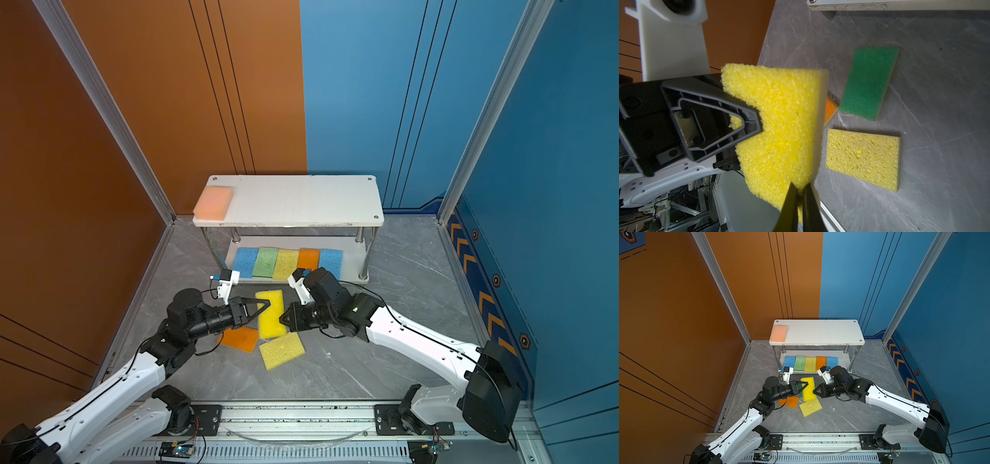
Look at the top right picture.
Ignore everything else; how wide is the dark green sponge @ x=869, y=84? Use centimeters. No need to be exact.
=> Around 7 centimeters across.
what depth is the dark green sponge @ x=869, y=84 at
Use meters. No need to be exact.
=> It's 0.23 meters away.
